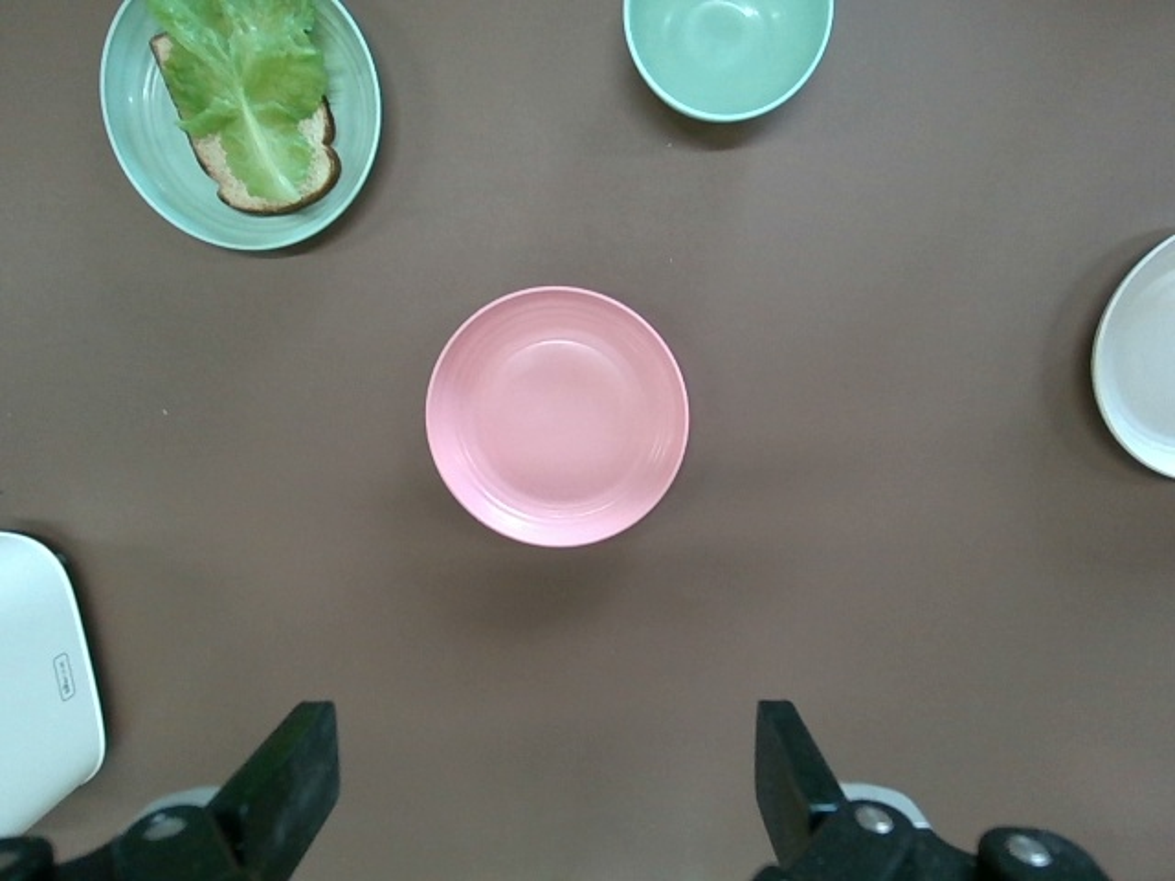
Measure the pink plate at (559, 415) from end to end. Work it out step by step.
Real size ≈ 19.9 cm
Edges: (439, 357), (677, 476)
Size in pixels = √((677 - 439)² + (476 - 357)²) = 266 px
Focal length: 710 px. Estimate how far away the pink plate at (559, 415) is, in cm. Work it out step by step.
Distance from the camera = focal length · real size / size in pixels = 710 · 19.9 / 266 = 53.1 cm
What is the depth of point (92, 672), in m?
0.604
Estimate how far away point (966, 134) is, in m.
0.510
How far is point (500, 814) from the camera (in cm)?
62.8
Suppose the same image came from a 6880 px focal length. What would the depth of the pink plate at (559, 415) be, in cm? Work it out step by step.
Distance from the camera = focal length · real size / size in pixels = 6880 · 19.9 / 266 = 514.7 cm
